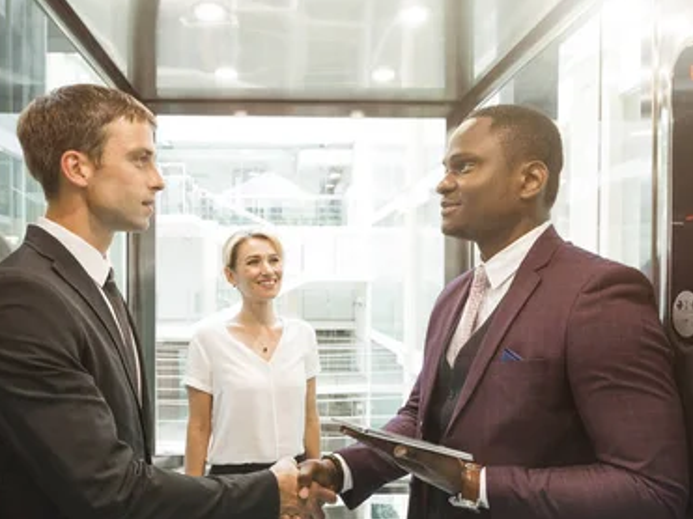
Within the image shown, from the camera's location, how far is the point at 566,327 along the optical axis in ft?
4.50

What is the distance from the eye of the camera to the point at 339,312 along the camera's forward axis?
3271 millimetres

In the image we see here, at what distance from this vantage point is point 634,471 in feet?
4.24

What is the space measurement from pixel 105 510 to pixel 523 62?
6.36 ft

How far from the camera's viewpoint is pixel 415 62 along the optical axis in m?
2.70

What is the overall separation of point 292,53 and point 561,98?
0.89 m

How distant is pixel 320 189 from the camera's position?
3.26 metres

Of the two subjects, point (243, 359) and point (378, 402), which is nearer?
point (243, 359)

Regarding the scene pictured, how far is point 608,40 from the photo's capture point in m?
2.04

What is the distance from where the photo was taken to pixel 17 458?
124cm

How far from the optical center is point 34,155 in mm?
1487

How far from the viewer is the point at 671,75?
1544 mm

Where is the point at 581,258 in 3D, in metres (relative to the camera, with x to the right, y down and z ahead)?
(0.45, 0.00, 1.47)

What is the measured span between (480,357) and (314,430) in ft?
4.47

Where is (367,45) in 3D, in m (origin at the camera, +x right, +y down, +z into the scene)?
(0.07, -0.71, 2.53)

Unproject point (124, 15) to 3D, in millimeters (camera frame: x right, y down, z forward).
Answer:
(-659, -720, 2220)

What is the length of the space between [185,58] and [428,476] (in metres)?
1.83

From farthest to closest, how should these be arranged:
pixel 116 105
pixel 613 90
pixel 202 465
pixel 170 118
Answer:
pixel 170 118 → pixel 202 465 → pixel 613 90 → pixel 116 105

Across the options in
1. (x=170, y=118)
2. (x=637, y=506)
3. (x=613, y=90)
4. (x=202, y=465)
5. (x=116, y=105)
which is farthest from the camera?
(x=170, y=118)

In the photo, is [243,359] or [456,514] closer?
[456,514]

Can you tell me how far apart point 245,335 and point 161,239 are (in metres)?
0.85

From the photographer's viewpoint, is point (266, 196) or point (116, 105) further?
point (266, 196)

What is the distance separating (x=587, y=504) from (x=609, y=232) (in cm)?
90
